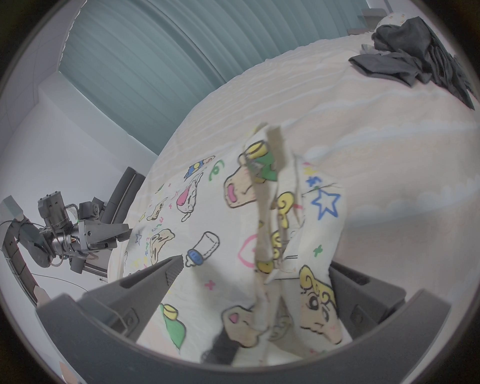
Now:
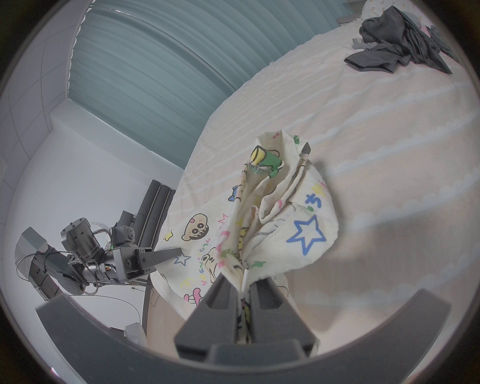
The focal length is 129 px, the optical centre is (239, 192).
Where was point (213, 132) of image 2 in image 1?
[187, 125]
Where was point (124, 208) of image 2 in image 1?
[95, 194]
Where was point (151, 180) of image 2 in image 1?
[127, 167]
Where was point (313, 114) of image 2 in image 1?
[295, 120]
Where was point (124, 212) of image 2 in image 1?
[95, 198]
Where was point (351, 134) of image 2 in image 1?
[346, 163]
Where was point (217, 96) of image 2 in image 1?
[203, 87]
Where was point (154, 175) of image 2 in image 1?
[130, 162]
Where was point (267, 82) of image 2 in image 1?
[255, 77]
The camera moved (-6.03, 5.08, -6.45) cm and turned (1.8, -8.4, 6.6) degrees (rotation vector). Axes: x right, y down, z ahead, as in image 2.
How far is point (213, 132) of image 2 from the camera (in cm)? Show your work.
In image 1: (187, 125)
Lens distortion: too large to triangulate
Depth by eye ~ 72.6 cm
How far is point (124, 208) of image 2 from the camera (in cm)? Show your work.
In image 1: (95, 194)
Lens distortion: too large to triangulate
Depth by eye ~ 148.8 cm
